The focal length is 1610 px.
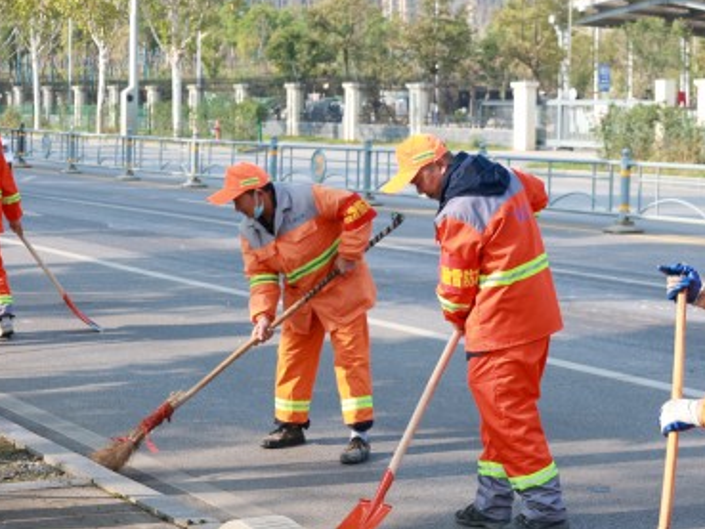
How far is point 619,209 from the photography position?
2220cm

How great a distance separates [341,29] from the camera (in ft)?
225

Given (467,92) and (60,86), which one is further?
(60,86)

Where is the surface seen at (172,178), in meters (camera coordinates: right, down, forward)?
(-3.78, -1.82, 34.16)

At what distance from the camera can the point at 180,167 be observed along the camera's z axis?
35.3 meters

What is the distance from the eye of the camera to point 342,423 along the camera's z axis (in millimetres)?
8956

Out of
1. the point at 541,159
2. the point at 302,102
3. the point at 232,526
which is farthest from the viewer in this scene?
the point at 302,102

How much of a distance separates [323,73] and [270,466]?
61.5 meters

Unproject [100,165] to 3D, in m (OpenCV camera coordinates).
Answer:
(-6.05, -2.39, 38.98)

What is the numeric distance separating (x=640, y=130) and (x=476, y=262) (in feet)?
102

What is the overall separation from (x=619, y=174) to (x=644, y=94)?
46032mm

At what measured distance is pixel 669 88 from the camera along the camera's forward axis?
166 ft

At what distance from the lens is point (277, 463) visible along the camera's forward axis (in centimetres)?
797

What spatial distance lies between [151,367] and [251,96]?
4949 centimetres

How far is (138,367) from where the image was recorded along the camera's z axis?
35.0 feet

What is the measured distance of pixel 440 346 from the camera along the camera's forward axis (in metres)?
11.4

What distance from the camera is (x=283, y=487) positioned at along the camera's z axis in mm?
7477

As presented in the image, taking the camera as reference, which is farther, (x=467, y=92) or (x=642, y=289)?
(x=467, y=92)

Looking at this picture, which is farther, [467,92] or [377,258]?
[467,92]

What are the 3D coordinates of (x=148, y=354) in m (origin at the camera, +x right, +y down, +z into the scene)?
(-1.40, 0.61, 11.17)

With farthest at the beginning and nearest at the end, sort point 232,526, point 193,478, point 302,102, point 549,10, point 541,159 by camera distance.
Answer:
point 549,10 > point 302,102 > point 541,159 > point 193,478 > point 232,526

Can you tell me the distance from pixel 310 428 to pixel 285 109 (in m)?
47.4

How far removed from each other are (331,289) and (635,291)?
728 centimetres
